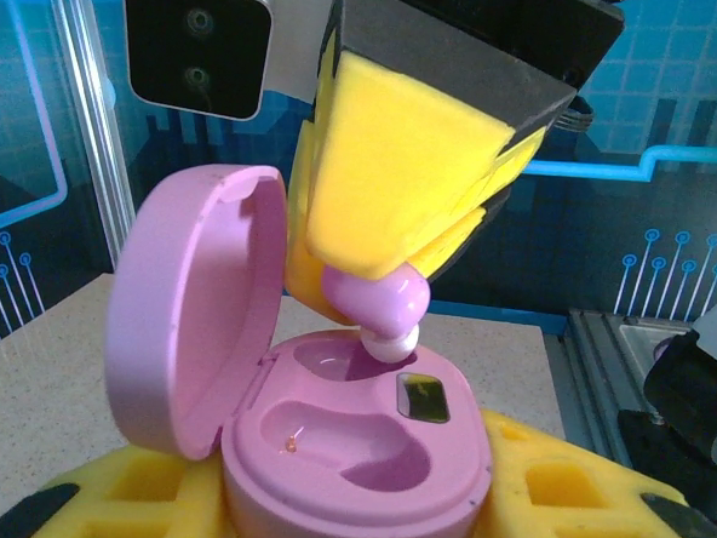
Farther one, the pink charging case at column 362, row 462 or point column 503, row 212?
Point column 503, row 212.
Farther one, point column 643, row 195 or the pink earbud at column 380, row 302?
Point column 643, row 195.
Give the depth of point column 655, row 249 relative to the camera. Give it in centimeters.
Approx. 62.6 cm.
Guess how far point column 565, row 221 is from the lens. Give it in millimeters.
Approx. 638 mm.
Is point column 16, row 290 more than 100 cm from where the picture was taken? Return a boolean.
False
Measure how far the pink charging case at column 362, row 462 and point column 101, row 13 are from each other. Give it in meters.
Approx. 0.787 m.
